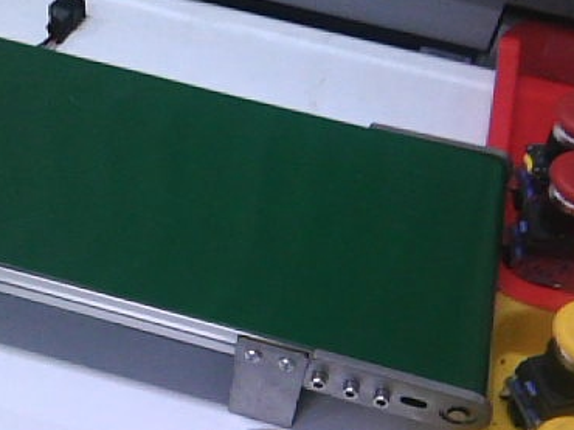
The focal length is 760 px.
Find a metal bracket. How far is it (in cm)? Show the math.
Pixel: (267, 381)
Edge pixels: (235, 374), (300, 390)
Apparent size = sqrt((300 - 235)^2 + (390 - 374)^2) = 67 px
Actual size: about 3.1 cm
Depth = focal length * actual size / apparent size = 760 * 3.1 / 67 = 35.2 cm
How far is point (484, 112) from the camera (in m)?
0.531
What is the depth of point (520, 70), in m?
0.550
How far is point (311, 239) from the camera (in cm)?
36.9
